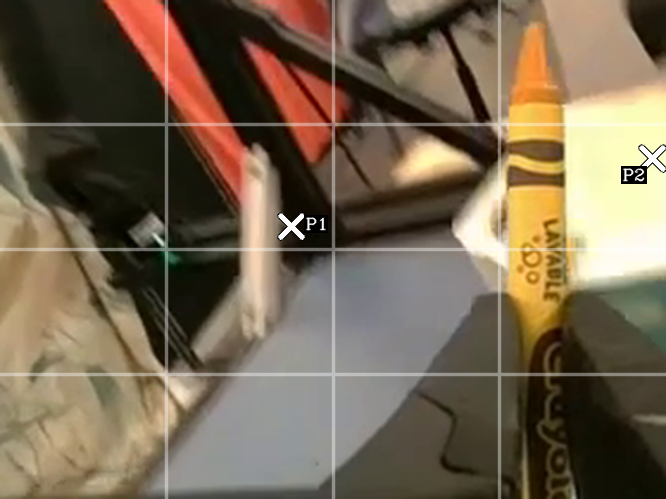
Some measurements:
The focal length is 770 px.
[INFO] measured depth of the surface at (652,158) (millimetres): 456
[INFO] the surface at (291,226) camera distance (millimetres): 662
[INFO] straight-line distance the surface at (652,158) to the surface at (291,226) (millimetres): 313
